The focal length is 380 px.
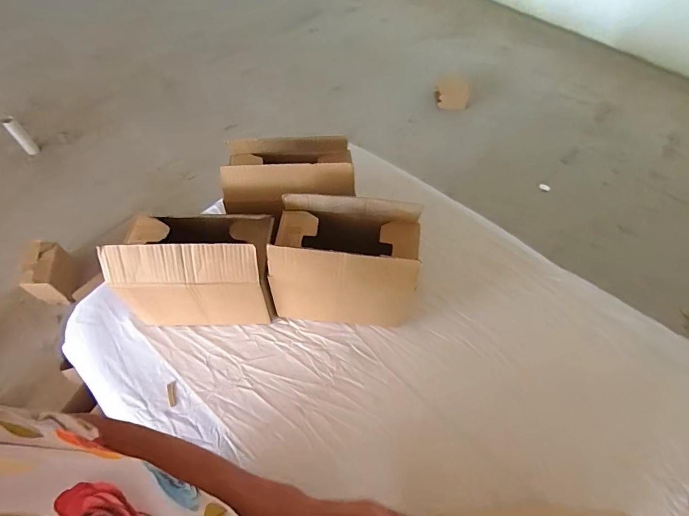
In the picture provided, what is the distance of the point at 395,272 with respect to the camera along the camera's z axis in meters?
0.56

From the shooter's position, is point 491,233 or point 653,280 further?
point 653,280

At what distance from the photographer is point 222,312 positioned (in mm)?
659

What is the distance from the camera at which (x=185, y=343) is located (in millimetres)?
686

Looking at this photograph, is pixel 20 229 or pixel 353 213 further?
pixel 20 229

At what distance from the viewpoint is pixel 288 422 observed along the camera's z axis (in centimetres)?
61.9

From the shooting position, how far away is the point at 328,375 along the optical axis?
66.4 centimetres

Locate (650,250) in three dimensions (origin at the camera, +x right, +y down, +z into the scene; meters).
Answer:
(1.492, -0.034, 1.851)

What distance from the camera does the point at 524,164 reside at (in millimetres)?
1983

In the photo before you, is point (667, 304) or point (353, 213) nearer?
point (353, 213)

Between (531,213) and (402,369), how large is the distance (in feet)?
5.06

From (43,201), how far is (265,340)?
5.757ft

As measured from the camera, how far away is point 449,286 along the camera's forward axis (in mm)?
757

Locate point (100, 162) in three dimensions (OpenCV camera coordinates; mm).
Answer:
(-1190, -466, 1856)

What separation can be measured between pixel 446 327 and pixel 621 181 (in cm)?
189.0

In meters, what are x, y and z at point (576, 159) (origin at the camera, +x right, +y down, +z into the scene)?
(1.256, -0.532, 2.058)

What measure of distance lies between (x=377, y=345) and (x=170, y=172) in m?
1.56

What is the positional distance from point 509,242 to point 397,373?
14.40 inches

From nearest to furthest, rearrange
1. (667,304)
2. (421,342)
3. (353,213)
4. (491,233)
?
(353,213) < (421,342) < (491,233) < (667,304)

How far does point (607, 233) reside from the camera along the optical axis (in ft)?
6.12

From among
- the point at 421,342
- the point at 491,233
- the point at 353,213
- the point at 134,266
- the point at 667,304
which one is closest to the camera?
the point at 134,266

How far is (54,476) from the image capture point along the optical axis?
21.5 cm

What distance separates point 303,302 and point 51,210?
5.910ft
